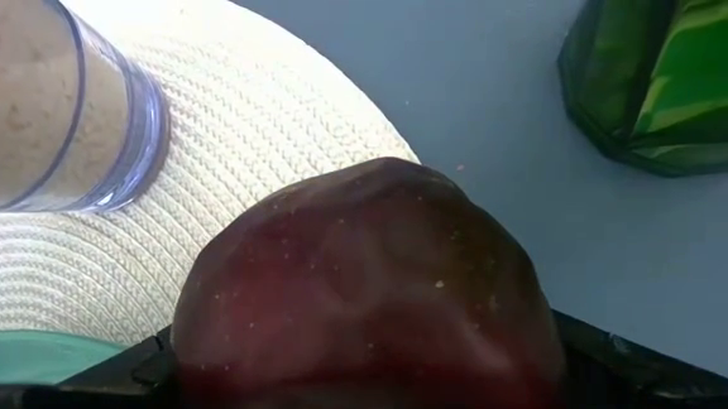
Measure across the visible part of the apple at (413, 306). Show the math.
Real size ~ 6.2 cm
Edges: (177, 306), (547, 306)
Apparent size = 547 - 177 = 370 px
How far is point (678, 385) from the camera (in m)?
0.055
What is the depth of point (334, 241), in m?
0.061
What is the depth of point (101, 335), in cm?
15.7
